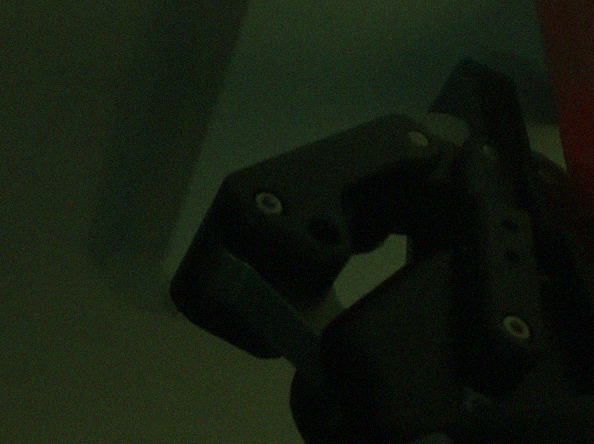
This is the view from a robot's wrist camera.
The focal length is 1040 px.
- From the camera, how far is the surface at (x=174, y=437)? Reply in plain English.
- Estimated at 412 millimeters.
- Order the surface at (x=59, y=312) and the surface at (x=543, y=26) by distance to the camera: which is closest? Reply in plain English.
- Going with the surface at (x=543, y=26).
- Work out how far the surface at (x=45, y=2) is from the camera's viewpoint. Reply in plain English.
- Maybe 283 millimeters.
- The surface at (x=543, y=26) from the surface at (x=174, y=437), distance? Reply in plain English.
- 235 millimeters
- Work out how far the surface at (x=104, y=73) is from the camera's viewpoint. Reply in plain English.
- Roughly 297 millimeters from the viewpoint.
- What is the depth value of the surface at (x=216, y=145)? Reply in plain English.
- Its depth is about 308 millimeters.
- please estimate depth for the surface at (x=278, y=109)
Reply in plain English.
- That's 299 millimeters.
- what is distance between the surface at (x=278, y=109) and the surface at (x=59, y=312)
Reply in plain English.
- 119 millimeters
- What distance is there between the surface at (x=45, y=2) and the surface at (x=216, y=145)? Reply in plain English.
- It's about 61 millimeters.
